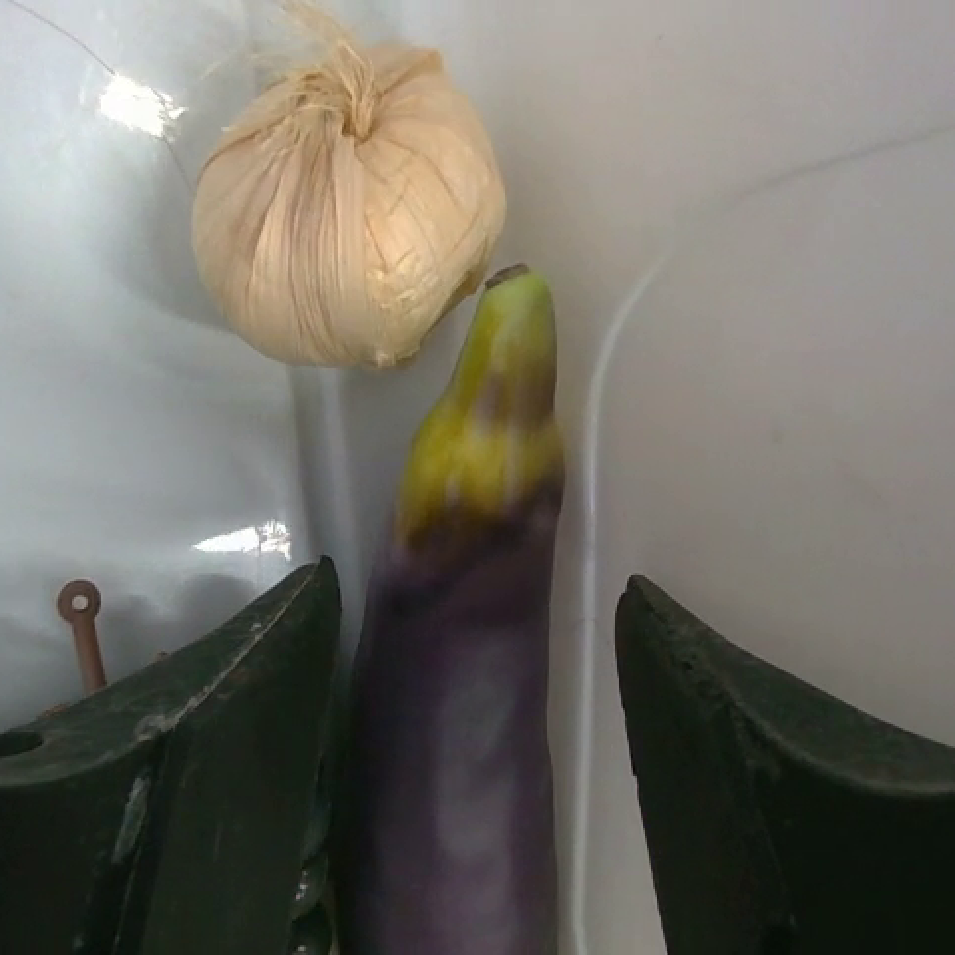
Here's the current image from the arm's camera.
The approach depth from the fingertips to the garlic bulb @ <349, 190> is about two centimetres.
Relative to my fingers, the garlic bulb @ <349, 190> is on my left.
The purple eggplant @ <444, 826> sits five centimetres from the gripper's fingertips.
